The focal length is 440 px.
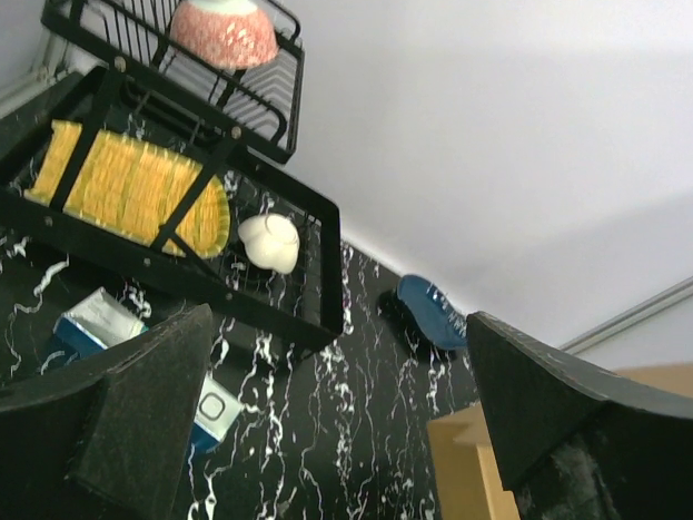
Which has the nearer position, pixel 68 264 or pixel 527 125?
pixel 68 264

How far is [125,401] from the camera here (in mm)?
91

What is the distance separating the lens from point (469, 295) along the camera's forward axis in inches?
37.68

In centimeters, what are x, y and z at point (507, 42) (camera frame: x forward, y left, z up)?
(60.6, -22.6, 30.4)

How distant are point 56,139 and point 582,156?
755 mm

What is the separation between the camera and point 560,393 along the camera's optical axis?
8.6 cm

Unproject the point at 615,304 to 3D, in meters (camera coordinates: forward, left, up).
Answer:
(0.959, -0.602, -0.100)

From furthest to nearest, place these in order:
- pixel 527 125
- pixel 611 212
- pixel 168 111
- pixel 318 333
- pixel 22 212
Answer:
1. pixel 611 212
2. pixel 527 125
3. pixel 168 111
4. pixel 318 333
5. pixel 22 212

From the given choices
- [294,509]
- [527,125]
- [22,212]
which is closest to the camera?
[22,212]

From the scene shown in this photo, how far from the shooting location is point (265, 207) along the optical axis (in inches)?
28.74

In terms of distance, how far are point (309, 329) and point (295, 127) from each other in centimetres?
24.2

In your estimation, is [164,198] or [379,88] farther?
[379,88]

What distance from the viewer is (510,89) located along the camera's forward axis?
2.131ft

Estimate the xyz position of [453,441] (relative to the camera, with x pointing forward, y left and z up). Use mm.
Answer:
(436, -108, -184)

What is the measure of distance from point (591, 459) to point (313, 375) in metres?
0.528

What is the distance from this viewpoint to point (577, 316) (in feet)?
3.254

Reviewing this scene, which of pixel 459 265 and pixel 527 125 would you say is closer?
pixel 527 125

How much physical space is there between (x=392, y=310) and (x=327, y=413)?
28.0 centimetres

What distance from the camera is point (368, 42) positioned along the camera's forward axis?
2.021 ft

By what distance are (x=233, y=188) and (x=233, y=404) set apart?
1.247 ft

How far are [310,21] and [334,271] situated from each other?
35.5 centimetres

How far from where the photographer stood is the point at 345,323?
0.688 metres

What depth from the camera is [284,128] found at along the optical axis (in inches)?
16.31
